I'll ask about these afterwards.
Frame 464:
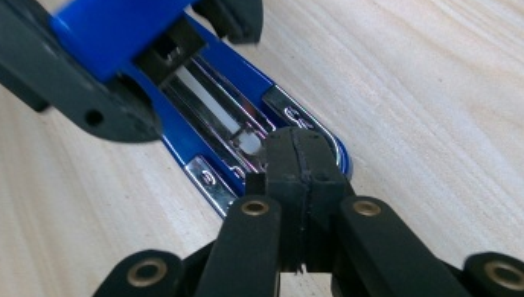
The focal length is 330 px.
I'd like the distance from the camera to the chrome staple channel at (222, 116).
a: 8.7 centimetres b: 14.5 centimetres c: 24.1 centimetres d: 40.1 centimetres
b: 14.5 centimetres
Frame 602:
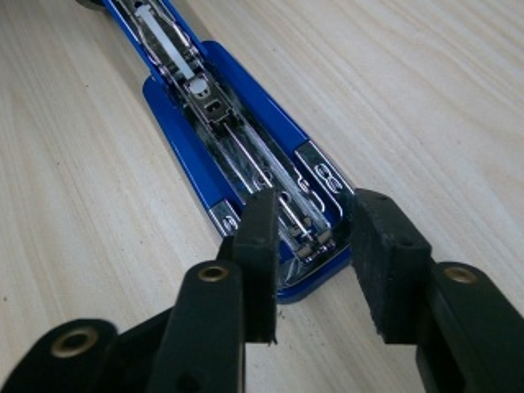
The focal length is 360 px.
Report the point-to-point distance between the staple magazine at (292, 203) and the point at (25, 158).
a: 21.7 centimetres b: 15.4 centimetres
b: 15.4 centimetres
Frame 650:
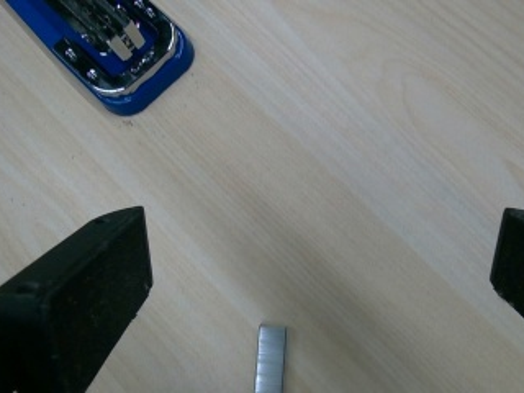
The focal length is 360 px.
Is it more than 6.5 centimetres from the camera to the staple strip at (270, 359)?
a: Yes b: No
a: Yes
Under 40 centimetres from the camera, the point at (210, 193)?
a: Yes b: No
a: Yes
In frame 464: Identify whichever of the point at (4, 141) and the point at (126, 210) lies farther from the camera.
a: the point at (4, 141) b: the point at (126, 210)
a: the point at (4, 141)
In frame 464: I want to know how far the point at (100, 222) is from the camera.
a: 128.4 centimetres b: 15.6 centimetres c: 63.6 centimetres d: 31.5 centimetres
b: 15.6 centimetres
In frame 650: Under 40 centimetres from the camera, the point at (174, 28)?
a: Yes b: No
a: Yes
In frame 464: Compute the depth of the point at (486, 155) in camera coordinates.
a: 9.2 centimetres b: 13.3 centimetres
b: 13.3 centimetres
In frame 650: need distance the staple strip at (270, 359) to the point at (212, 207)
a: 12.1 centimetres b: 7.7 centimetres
b: 7.7 centimetres
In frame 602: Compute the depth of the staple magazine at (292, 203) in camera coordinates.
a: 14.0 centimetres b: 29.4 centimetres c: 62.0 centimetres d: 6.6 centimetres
a: 14.0 centimetres
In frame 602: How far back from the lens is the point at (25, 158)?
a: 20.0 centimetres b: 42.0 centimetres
a: 20.0 centimetres
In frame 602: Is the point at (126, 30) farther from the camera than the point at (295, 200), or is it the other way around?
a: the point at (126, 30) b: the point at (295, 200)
a: the point at (126, 30)
